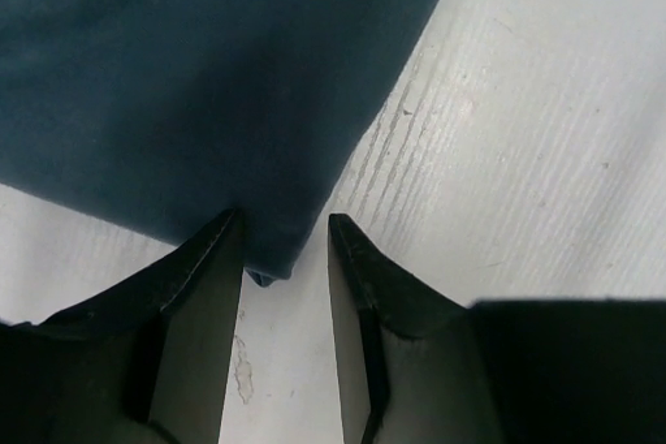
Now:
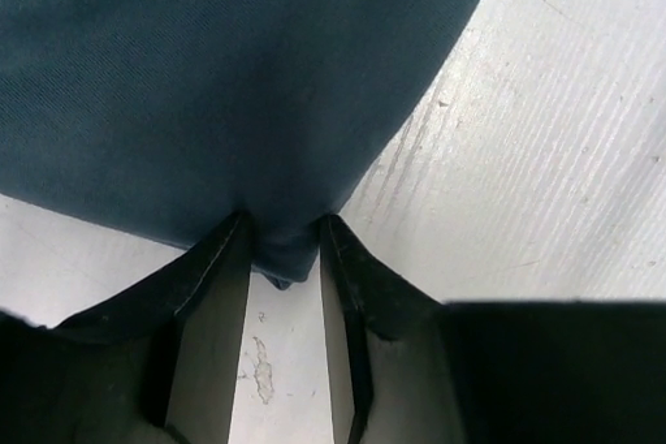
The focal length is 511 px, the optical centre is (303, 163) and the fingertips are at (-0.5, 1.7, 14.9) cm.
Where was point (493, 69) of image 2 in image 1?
[452, 81]
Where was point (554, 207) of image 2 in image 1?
[514, 210]
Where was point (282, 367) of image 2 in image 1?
[261, 367]
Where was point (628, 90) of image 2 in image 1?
[576, 101]
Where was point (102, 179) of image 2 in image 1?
[91, 170]
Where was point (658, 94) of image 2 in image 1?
[603, 105]
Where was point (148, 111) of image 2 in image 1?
[139, 103]
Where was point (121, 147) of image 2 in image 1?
[111, 138]
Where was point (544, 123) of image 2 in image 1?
[501, 130]
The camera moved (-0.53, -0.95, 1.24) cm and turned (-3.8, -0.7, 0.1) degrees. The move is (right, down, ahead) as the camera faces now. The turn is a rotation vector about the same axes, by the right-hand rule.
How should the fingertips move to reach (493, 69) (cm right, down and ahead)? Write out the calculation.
In image 1: (452, 81)
Lens distortion: small
With the camera's turn undone = (452, 81) rotated by (3.8, 0.7, -0.1) degrees = (461, 45)
Parallax in x = 461 - 493 = -32 px
Pixels from centre = 461 - 303 = 158 px
Depth = (focal length × move right - pixels from centre × move ahead) / parallax = (511 × (-0.53) - 158 × 1.24) / (-32) = (-270.83 - 195.92) / (-32) = -466.75 / (-32) = 14.6 cm
Right of the camera = (x - centre x) × depth / focal length = (493 - 303) × 14.6 / 511 = 5.4 cm
Down from the camera = (y - centre y) × depth / focal length = (69 - 163) × 14.6 / 511 = -2.7 cm
From the fingertips = (right, down, depth) - fingertips = (5.4, -2.7, 14.6) - (-0.5, 1.7, 14.9) = (5.9, -4.4, -0.3) cm
If I closed now, would that point be between the fingertips? no
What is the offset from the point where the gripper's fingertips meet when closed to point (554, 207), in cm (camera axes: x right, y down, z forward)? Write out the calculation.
In image 1: (514, 210)
Lens distortion: small
With the camera's turn undone = (514, 210) rotated by (3.8, 0.7, -0.1) degrees = (521, 176)
Parallax in x = 521 - 554 = -33 px
Pixels from centre = 521 - 303 = 218 px
Depth = (focal length × move right - pixels from centre × move ahead) / parallax = (511 × (-0.53) - 218 × 1.24) / (-33) = (-270.83 - 270.32) / (-33) = -541.15 / (-33) = 16.4 cm
Right of the camera = (x - centre x) × depth / focal length = (554 - 303) × 16.4 / 511 = 8.1 cm
Down from the camera = (y - centre y) × depth / focal length = (207 - 163) × 16.4 / 511 = 1.4 cm
From the fingertips = (right, down, depth) - fingertips = (8.1, 1.4, 16.4) - (-0.5, 1.7, 14.9) = (8.6, -0.3, 1.5) cm
If I closed now, would that point be between the fingertips? no
